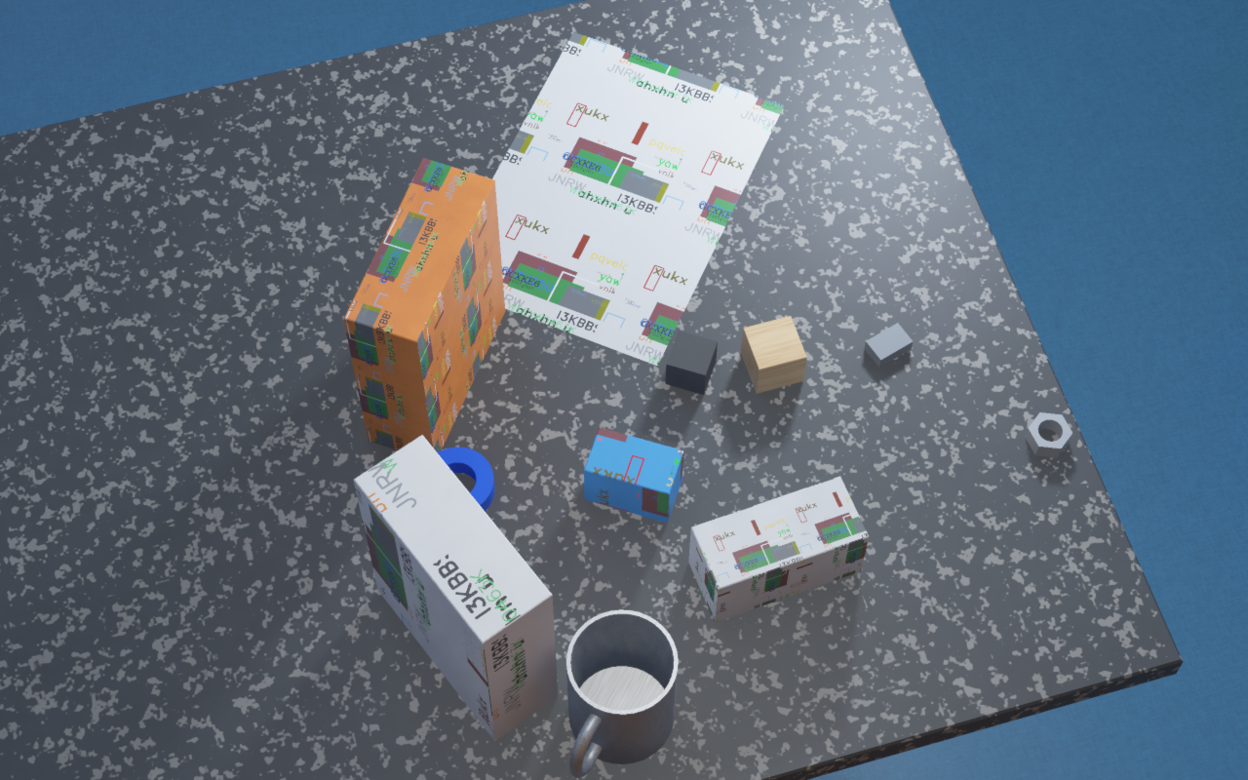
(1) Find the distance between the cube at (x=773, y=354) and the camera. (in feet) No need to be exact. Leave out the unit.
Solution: 6
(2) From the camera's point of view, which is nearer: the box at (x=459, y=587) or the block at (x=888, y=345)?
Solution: box
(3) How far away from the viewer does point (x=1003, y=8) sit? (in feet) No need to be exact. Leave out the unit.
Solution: 11
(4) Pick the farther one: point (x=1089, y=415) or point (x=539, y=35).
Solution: point (x=1089, y=415)
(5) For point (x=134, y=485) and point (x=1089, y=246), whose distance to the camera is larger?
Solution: point (x=1089, y=246)
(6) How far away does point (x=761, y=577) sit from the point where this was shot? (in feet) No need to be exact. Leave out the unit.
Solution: 6
